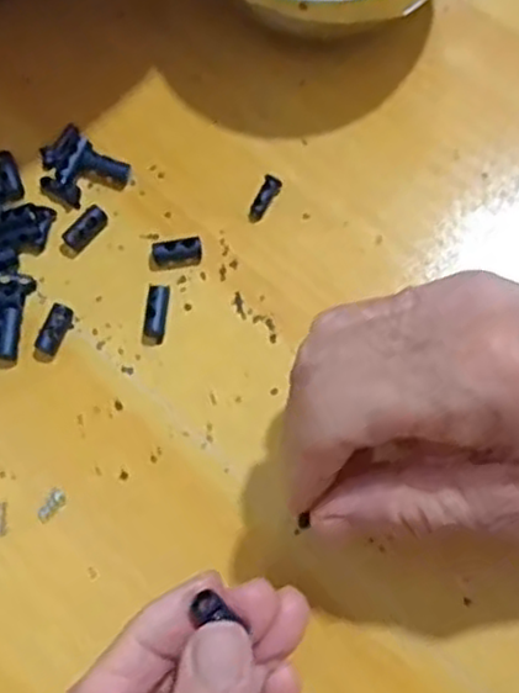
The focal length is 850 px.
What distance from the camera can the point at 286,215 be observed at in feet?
1.06

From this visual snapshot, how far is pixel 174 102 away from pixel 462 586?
0.699ft

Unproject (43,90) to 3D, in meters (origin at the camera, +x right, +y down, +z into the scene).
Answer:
(-0.087, -0.104, 0.350)

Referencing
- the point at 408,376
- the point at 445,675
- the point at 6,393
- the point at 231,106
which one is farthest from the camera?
the point at 231,106

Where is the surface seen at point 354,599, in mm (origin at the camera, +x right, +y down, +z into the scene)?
(32, 85, 280)

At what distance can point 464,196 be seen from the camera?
323 millimetres

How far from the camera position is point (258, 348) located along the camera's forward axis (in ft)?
1.01

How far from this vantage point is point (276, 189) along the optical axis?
0.33 m

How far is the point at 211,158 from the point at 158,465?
0.398 feet

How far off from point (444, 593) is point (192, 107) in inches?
8.18

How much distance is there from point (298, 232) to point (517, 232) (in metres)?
0.08

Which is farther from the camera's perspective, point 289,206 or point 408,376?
point 289,206

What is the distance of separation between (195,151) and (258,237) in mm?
44

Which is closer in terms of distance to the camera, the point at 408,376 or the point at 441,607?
the point at 408,376

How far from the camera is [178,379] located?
30.9 centimetres

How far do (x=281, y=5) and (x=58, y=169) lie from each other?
0.10m

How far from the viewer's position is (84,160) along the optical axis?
330 mm

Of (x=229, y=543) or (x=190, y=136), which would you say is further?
(x=190, y=136)

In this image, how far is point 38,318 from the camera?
0.32 metres

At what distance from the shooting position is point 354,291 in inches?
12.35

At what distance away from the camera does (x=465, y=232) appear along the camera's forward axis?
319 mm

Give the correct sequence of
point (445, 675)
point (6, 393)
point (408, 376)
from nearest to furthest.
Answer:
point (408, 376) < point (445, 675) < point (6, 393)

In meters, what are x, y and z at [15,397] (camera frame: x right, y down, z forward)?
(-0.089, 0.019, 0.310)
